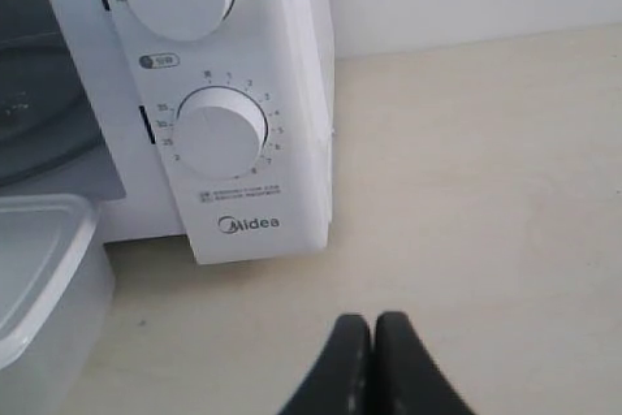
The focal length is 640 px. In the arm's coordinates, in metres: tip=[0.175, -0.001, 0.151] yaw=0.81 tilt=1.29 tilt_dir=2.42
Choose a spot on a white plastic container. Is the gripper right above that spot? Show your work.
White plastic container: at (37, 280)
Spot straight below the gripper: below the image
Error right in the image: about -0.189 m
Error up in the image: about 0.167 m
Image right, in the arm's axes = (cos(yaw), sin(yaw)) = (cos(0.81), sin(0.81)) = (0.689, 0.724)
Image up, in the arm's axes = (-sin(yaw), cos(yaw)) = (-0.724, 0.689)
Move = error right * image right + error up * image up = -0.189 * (0.689, 0.724) + 0.167 * (-0.724, 0.689) = (-0.251, -0.022) m
New position = tip + move = (0.175, -0.001) + (-0.251, -0.022) = (-0.076, -0.023) m
Distance to move = sqrt((-0.251)^2 + (-0.022)^2) = 0.252 m
Lined up (within 0.02 m)? 0.252 >= 0.02, so no
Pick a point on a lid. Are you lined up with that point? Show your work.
Lid: at (22, 243)
Spot straight below the gripper: below the image
Error right in the image: about -0.210 m
Error up in the image: about 0.196 m
Image right, in the arm's axes = (cos(yaw), sin(yaw)) = (cos(0.81), sin(0.81)) = (0.689, 0.724)
Image up, in the arm's axes = (-sin(yaw), cos(yaw)) = (-0.724, 0.689)
Move = error right * image right + error up * image up = -0.210 * (0.689, 0.724) + 0.196 * (-0.724, 0.689) = (-0.287, -0.017) m
New position = tip + move = (0.175, -0.001) + (-0.287, -0.017) = (-0.112, -0.018) m
Distance to move = sqrt((-0.287)^2 + (-0.017)^2) = 0.288 m
Lined up (within 0.02 m)? 0.288 >= 0.02, so no
